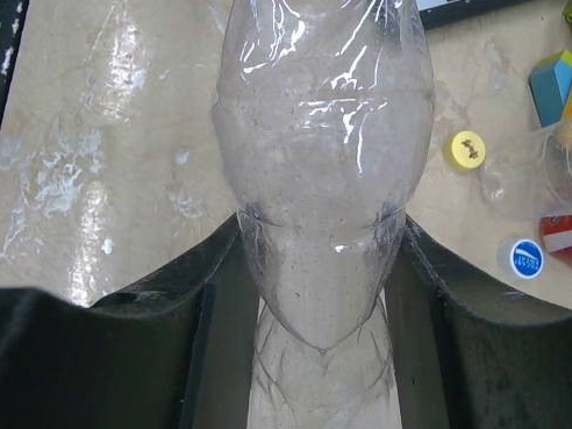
The yellow cap located at <464, 151> stays where it is. Does the bottle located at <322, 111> need to be moved left or right to reach it?
a. left b. right
Answer: b
Is the yellow cap located at <464, 151> a place that the bottle reaches by moving closer to the camera or farther from the camera?
a. farther b. closer
Answer: a
Is the yellow cap located at <464, 151> narrow enough for the fingers, given they open to 1 cm?
a. Yes b. No
Answer: b
